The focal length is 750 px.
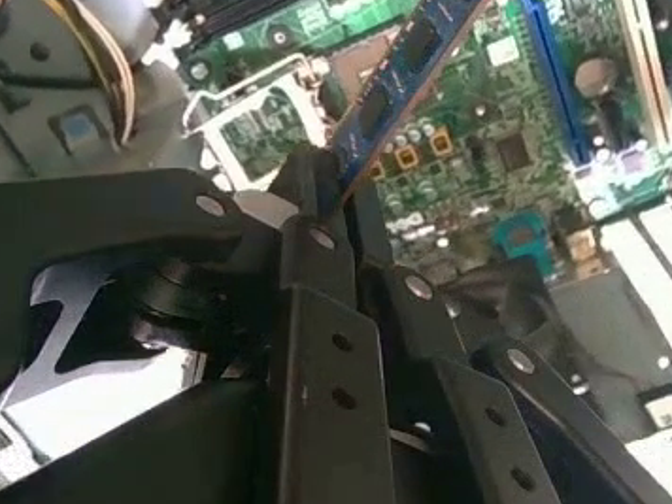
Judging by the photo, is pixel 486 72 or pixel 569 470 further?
pixel 486 72

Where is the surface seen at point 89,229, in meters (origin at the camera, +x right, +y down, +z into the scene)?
(-0.030, -0.003, 0.091)

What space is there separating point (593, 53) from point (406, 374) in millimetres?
302

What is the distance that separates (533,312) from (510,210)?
3.55 inches

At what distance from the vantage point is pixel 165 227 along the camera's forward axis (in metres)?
0.10

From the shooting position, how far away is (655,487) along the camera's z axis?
9.9 cm

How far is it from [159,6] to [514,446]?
0.940 ft

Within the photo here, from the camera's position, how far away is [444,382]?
0.305 ft

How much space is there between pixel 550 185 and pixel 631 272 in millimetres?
61

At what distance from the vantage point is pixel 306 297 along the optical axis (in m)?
0.10

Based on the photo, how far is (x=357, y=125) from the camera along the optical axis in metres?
0.15

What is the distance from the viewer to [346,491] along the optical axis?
70 mm

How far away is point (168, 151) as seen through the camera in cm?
33.1

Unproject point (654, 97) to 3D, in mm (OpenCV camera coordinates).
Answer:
(151, -74, 356)

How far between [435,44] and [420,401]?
0.233ft

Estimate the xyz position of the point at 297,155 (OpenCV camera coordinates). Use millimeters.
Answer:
(-8, -19, 149)

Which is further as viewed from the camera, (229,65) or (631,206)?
(631,206)

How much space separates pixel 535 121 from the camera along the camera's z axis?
37.8 centimetres

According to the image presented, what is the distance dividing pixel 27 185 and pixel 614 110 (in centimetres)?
33.8

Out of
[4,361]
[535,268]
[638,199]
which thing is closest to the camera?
[4,361]

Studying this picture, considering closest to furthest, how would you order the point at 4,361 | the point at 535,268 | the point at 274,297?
the point at 4,361, the point at 274,297, the point at 535,268

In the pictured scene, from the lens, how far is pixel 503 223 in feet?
1.33

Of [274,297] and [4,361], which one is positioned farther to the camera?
[274,297]
